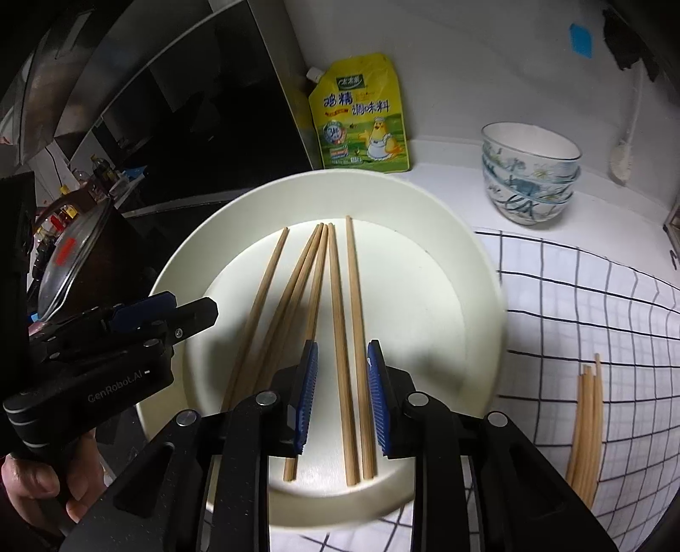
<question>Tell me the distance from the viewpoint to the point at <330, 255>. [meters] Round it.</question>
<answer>0.25 m</answer>
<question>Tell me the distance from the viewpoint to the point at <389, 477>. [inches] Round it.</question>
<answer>5 in</answer>
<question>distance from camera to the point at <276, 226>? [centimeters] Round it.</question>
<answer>28 cm</answer>
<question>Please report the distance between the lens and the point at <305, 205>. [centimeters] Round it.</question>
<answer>26 cm</answer>
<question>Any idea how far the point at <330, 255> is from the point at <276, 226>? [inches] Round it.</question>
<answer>3 in</answer>
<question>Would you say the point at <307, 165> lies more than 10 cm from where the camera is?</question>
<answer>Yes</answer>
